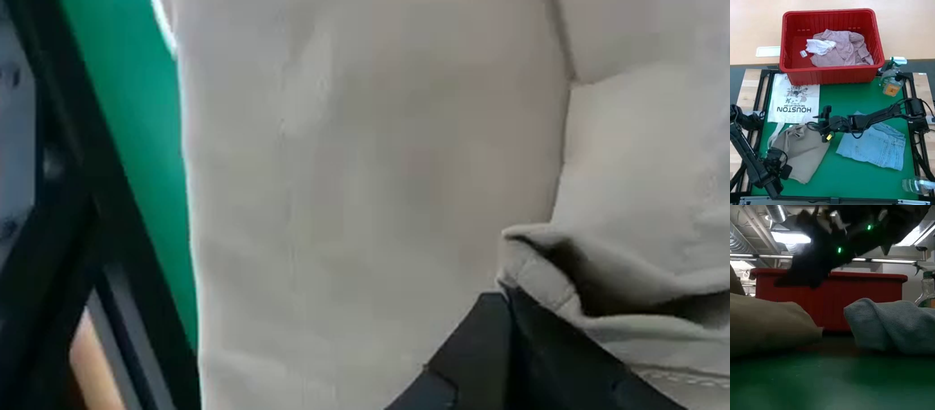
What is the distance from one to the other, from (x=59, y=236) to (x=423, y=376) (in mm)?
154

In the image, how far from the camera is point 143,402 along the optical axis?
8.50 inches

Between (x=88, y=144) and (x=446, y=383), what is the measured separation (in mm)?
185

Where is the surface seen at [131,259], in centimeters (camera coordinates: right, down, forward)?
(-8.2, 2.0, 21.8)

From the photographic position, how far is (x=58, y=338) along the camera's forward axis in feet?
0.573

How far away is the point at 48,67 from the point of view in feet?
0.688

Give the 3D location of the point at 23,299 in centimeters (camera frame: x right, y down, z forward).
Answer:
(-9.3, 2.6, 17.0)

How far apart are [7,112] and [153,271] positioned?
0.226ft

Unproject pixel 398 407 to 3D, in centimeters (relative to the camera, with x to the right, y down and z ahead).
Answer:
(0.4, 2.2, 6.4)

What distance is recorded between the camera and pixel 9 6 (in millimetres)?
207

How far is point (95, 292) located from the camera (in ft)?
0.707

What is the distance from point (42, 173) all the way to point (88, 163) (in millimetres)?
20

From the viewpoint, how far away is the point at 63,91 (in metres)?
0.212

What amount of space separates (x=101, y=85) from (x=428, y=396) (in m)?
0.198

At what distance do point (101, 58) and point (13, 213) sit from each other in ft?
0.217

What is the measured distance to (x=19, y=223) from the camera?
183mm

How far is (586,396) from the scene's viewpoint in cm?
6.3

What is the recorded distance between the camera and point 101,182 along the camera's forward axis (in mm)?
215
